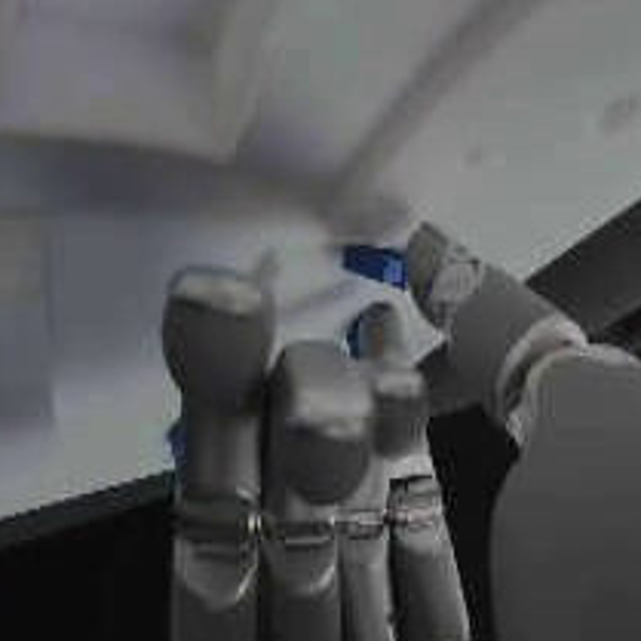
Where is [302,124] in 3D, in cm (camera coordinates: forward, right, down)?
(9.5, -0.6, -3.6)

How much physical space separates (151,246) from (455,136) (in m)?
0.082

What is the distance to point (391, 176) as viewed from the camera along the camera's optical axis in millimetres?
111

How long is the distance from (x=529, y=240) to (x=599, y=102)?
0.274 ft

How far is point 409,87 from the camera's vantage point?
9.3 centimetres

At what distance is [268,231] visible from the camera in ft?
0.404

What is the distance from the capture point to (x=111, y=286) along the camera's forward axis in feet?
0.379

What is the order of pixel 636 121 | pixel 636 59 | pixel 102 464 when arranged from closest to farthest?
pixel 636 59, pixel 636 121, pixel 102 464

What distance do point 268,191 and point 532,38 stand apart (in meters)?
0.070

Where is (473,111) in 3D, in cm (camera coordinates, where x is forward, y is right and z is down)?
(9.6, 3.6, -4.4)

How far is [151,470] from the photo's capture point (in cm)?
26.6

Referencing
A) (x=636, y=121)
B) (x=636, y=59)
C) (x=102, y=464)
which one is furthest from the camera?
(x=102, y=464)

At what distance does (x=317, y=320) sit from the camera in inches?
6.68

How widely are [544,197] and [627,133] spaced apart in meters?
0.039

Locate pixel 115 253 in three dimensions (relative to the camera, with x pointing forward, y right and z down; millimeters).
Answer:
(106, -54, -15)

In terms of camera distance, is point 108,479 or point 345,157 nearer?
point 345,157

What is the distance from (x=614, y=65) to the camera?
87mm

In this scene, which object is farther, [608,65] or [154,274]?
[154,274]

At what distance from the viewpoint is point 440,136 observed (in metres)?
0.102

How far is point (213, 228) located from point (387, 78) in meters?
0.055

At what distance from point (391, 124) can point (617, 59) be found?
63 millimetres

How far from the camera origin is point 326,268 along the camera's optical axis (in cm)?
14.4
